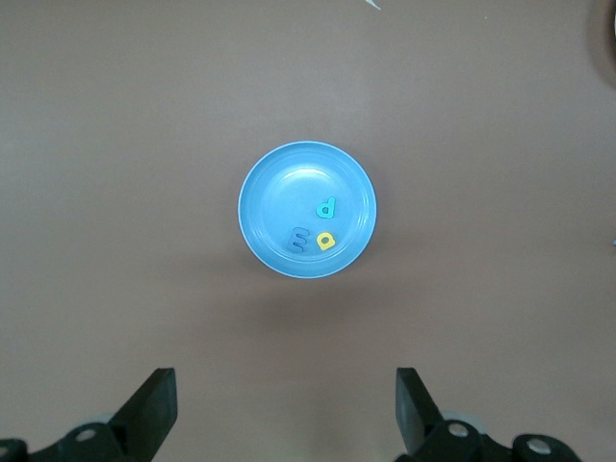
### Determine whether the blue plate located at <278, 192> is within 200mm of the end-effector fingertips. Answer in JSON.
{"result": false}

